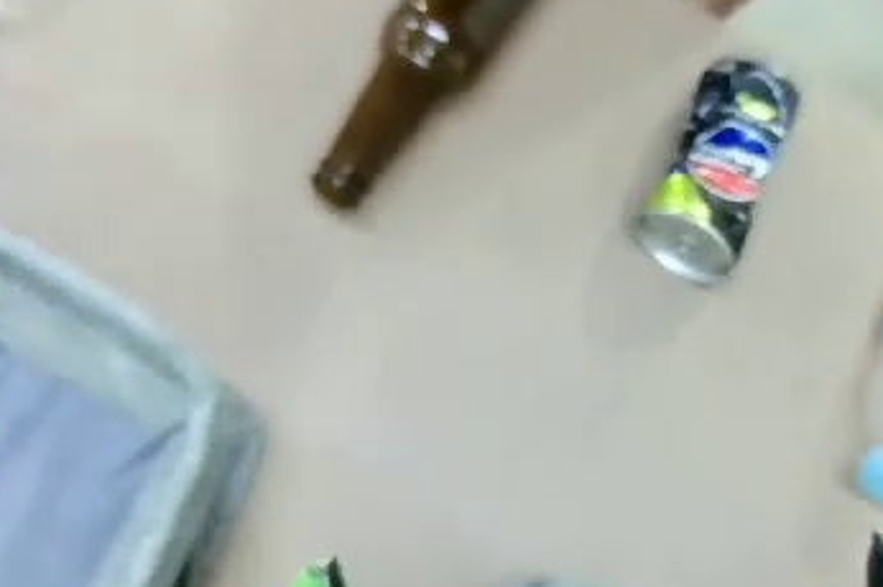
### I'm about to grab the dark blue can at pixel <715, 169>. How wide is it? Tell me briefly.
4.4 cm wide.

### The dark blue can at pixel <715, 169> — how long is it? Tell me briefly.
It's 11.2 cm long.

